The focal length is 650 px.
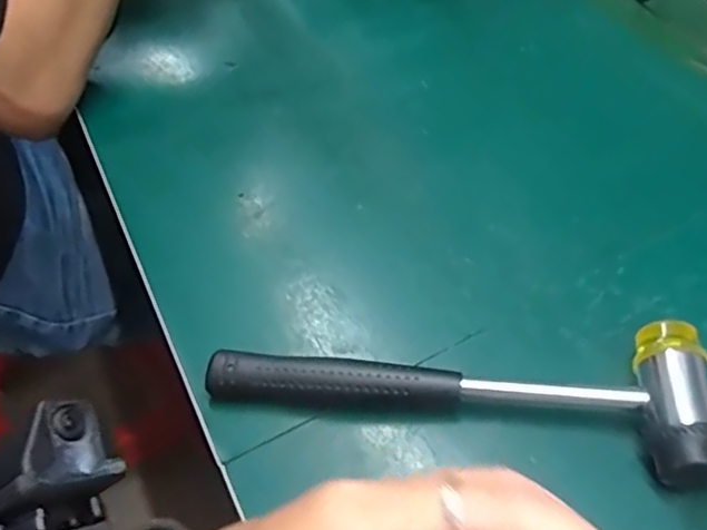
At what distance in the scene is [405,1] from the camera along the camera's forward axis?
592 millimetres

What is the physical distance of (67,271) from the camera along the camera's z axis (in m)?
0.652

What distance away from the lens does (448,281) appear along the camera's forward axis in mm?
392

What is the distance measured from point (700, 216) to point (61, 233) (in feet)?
1.868

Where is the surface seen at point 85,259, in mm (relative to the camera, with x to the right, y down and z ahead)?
(-266, -5, 660)

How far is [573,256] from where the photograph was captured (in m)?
0.396

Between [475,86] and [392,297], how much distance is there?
0.708 ft

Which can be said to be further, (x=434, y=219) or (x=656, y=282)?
(x=434, y=219)

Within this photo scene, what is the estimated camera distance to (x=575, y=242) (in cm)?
40.5

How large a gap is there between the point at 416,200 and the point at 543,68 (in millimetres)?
181

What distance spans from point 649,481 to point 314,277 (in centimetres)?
21.7

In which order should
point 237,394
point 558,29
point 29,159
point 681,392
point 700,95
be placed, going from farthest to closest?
point 29,159 → point 558,29 → point 700,95 → point 237,394 → point 681,392

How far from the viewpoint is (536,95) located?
49.5cm

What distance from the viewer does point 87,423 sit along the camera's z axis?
0.676 feet

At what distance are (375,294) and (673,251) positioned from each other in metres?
0.188

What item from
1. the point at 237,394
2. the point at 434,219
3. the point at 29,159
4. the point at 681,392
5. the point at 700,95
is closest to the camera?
the point at 681,392

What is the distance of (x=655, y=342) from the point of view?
32.4 centimetres

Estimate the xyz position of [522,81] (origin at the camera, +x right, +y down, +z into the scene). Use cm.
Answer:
(13.5, -14.6, 50.7)

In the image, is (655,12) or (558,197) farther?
(655,12)

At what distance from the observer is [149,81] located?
1.792 ft

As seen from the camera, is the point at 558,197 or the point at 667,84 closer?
the point at 558,197

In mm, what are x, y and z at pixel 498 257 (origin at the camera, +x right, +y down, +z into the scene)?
(91, -5, 403)

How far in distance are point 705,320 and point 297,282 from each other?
0.791 feet
